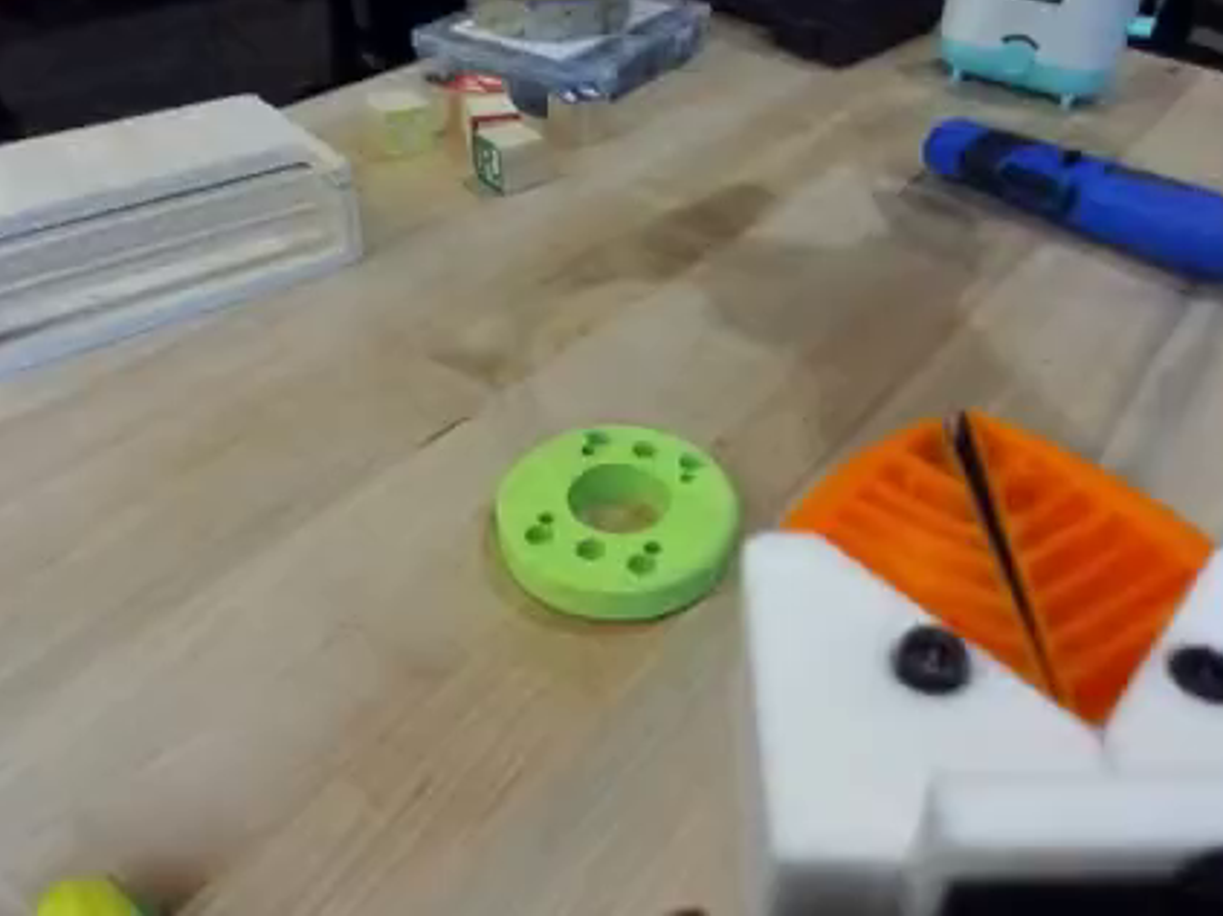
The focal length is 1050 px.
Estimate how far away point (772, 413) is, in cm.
46.7
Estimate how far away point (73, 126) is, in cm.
258.2
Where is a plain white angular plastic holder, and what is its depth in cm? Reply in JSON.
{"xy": [76, 236], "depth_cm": 46.8}
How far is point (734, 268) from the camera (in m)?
0.562
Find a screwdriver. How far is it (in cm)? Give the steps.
Position in the image: (1169, 221)
Edges: (1106, 241), (1130, 169)
Apparent span = √((1130 − 1106)² + (241 − 169)²) = 76 px
Real span ≈ 4.2 cm
Distance = focal length × real span / apparent span = 1050 × 4.2 / 76 = 58.0 cm
